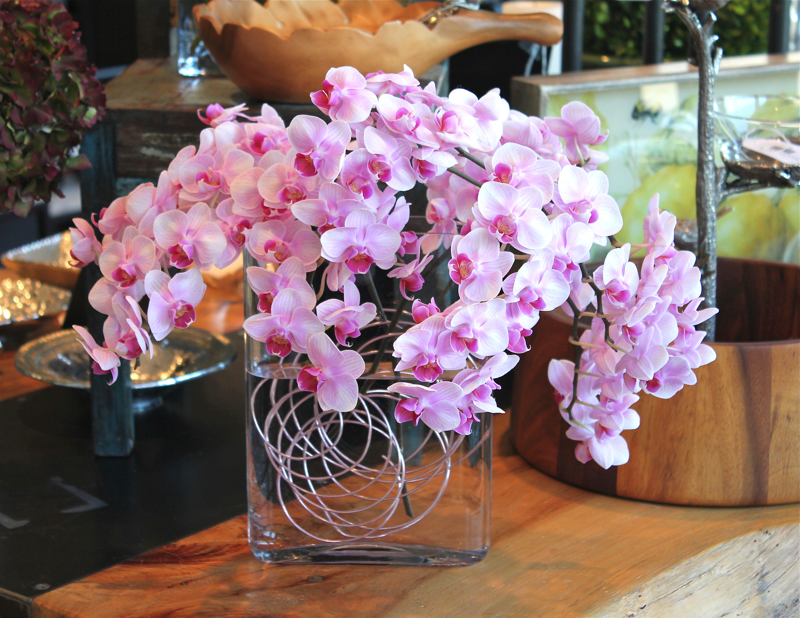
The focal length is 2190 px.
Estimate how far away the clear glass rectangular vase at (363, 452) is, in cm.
178.3
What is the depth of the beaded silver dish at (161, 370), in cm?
223.7
